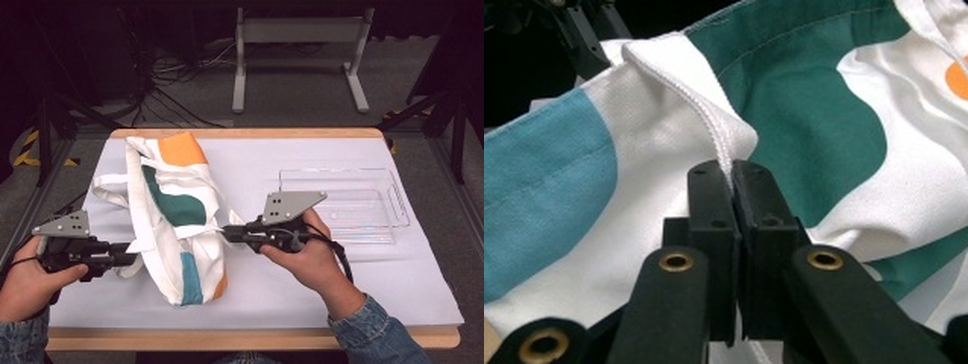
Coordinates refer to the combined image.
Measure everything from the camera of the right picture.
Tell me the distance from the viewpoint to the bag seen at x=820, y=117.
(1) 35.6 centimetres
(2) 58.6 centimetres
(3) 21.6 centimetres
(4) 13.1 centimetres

3

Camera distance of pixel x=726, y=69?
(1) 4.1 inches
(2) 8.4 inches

2

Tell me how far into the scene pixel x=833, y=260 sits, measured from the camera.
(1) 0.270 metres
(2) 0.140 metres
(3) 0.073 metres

3

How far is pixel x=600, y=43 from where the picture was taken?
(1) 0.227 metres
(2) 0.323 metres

1

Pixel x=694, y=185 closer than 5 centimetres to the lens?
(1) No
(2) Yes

1

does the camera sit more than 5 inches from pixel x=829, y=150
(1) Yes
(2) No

1

